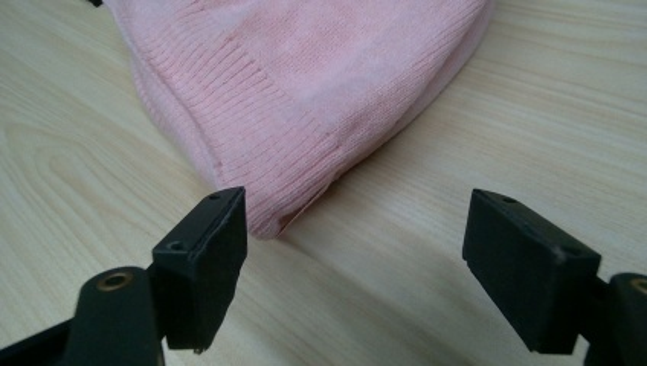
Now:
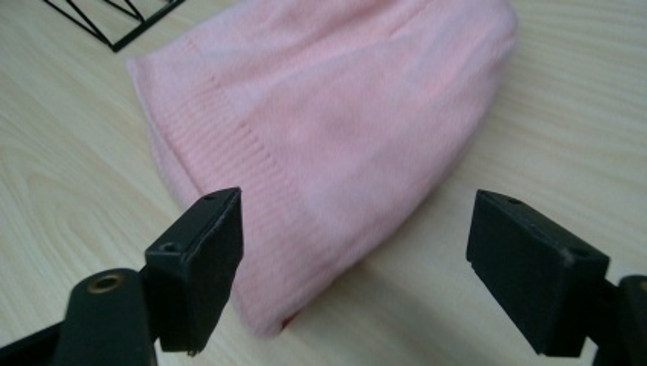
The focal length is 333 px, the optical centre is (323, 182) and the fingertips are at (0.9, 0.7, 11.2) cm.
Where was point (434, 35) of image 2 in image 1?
out of view
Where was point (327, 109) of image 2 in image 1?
[319, 16]
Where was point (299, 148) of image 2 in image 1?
[292, 60]
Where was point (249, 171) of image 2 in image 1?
[239, 86]
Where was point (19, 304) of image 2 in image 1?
out of view
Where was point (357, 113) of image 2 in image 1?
[352, 16]
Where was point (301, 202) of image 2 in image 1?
[295, 105]
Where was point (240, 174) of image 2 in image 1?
[229, 89]
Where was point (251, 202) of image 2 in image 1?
[241, 114]
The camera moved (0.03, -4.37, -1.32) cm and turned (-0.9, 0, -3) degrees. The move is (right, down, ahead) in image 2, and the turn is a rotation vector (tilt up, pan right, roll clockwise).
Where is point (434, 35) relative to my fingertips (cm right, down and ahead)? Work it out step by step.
Match in image 1: out of view, so can't triangulate
Estimated depth ≈ 17.1 cm
Right of the camera = (x - centre x) · depth / focal length = (434 - 323) · 17.1 / 333 = 5.7 cm
Down from the camera = (y - centre y) · depth / focal length = (35 - 182) · 17.1 / 333 = -7.5 cm
From the fingertips = (right, down, depth) - fingertips = (5.7, -7.5, 17.1) - (0.9, 0.7, 11.2) = (4.8, -8.2, 5.9) cm
Is that point where the fingertips would close? no
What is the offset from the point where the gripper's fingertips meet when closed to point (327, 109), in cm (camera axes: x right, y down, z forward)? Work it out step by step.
Match in image 1: (319, 16)
Lens distortion: small
Without the rotation = (319, 16) rotated by (0.9, 0, 3) degrees = (328, 9)
Disparity in y = 9 - 109 = -100 px
Pixels from centre = 9 - 182 = -173 px
Depth = (focal length · move down - pixels from centre · move ahead) / disparity = (333 · (-4.37) - (-173) · (-1.32)) / (-100) = (-1455.21 - 228.36) / (-100) = -1683.57 / (-100) = 16.8 cm
Right of the camera = (x - centre x) · depth / focal length = (327 - 323) · 16.8 / 333 = 0.2 cm
Down from the camera = (y - centre y) · depth / focal length = (109 - 182) · 16.8 / 333 = -3.7 cm
From the fingertips = (right, down, depth) - fingertips = (0.2, -3.7, 16.8) - (0.9, 0.7, 11.2) = (-0.7, -4.4, 5.6) cm
Is that point where the fingertips would close? no
